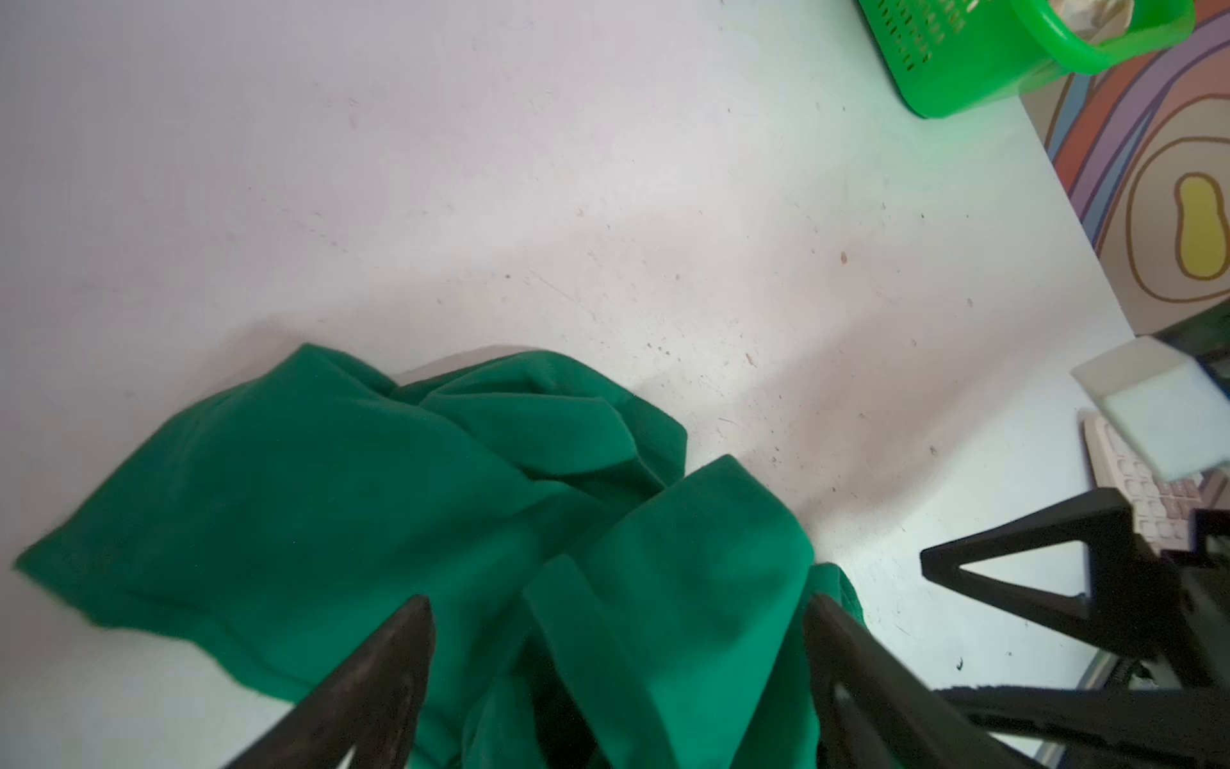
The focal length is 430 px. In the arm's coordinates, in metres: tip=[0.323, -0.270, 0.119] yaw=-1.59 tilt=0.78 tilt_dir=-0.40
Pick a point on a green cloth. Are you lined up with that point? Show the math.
Green cloth: pixel (493, 487)
Where the gripper would land if lowered straight down: (531, 560)
Gap right in the picture ≈ -0.020 m
Gap up in the picture ≈ 0.029 m
Picture right, in the arm's axes = (cos(yaw), sin(yaw)) = (cos(-1.59), sin(-1.59)) = (-0.019, -1.000)
Picture up, in the arm's axes = (-sin(yaw), cos(yaw)) = (1.000, -0.019)
Move = gap right × picture right + gap up × picture up = -0.020 × (-0.019, -1.000) + 0.029 × (1.000, -0.019) = (0.029, 0.019) m
Target = tip + move = (0.323, -0.270) + (0.029, 0.019) = (0.352, -0.251) m
Length of the move = √(0.029² + 0.019²) = 0.035 m
Lined up (within 0.02 m)? 0.035 ≥ 0.02, so no
